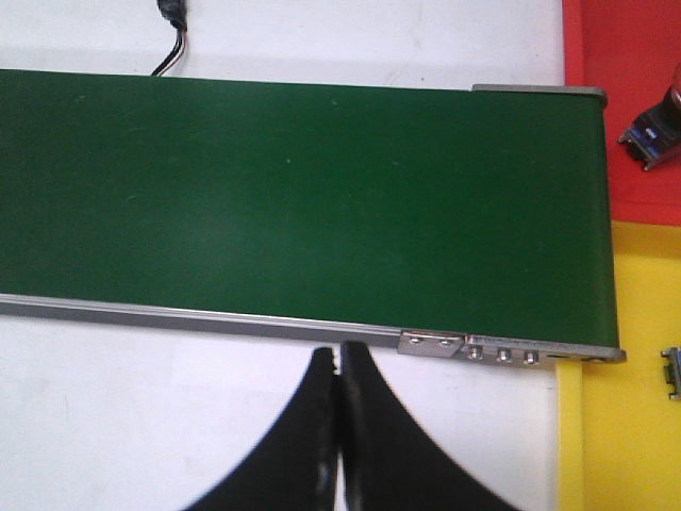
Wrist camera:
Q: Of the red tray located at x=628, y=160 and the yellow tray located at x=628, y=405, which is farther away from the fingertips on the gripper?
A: the red tray
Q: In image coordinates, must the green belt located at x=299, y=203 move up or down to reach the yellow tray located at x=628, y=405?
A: down
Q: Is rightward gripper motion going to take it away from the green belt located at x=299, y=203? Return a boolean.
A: true
